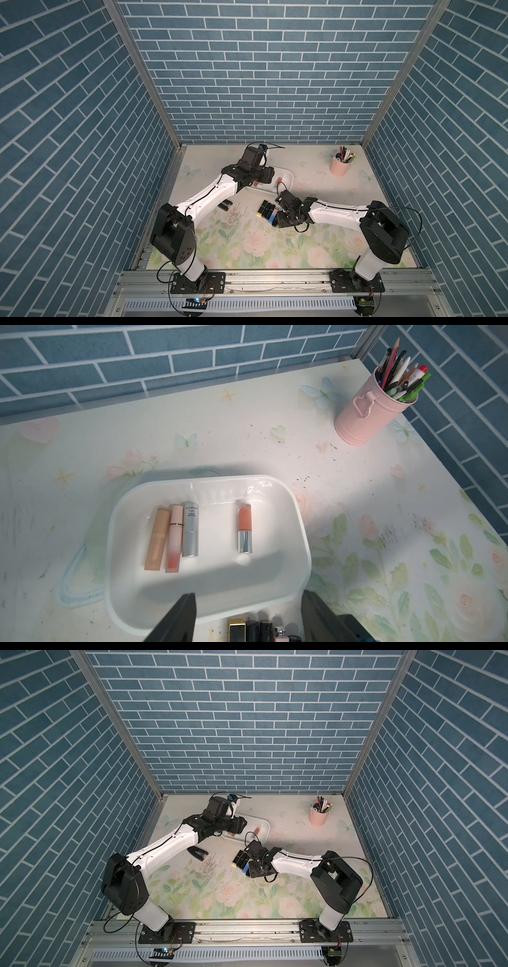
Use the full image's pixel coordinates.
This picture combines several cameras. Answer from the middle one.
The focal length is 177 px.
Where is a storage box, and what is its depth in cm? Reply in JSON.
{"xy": [301, 527], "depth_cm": 25.5}
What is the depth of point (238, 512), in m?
0.307
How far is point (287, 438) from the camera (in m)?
0.388
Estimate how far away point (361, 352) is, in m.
0.548
